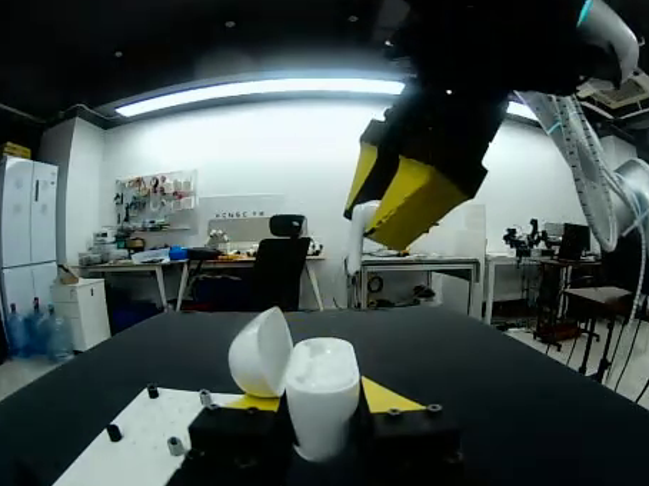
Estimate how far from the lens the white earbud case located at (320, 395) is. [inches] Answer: 3.4 inches.
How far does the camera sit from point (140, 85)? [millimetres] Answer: 2623 millimetres.
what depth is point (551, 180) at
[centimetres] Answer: 310.9 centimetres.
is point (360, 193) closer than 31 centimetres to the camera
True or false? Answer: True.
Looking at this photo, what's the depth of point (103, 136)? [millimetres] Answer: 3047 millimetres.
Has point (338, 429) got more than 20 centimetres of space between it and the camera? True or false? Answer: False.
